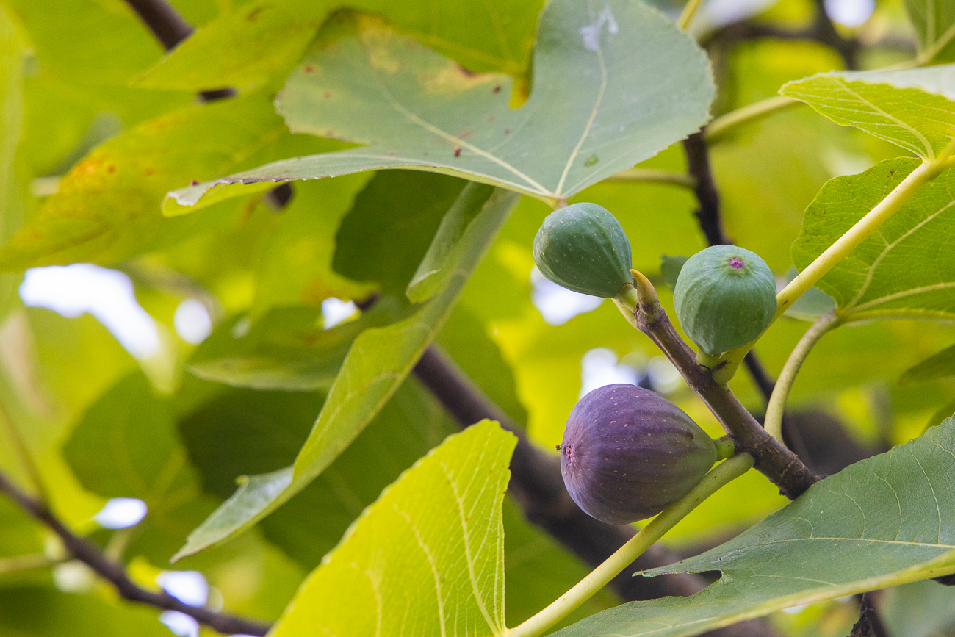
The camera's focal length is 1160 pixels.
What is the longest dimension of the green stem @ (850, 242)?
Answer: 92 millimeters
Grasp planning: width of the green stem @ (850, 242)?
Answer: 5 millimeters
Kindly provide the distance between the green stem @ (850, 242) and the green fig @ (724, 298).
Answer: 46 millimeters
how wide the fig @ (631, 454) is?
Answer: 40 millimeters
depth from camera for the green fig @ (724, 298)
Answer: 322 millimeters
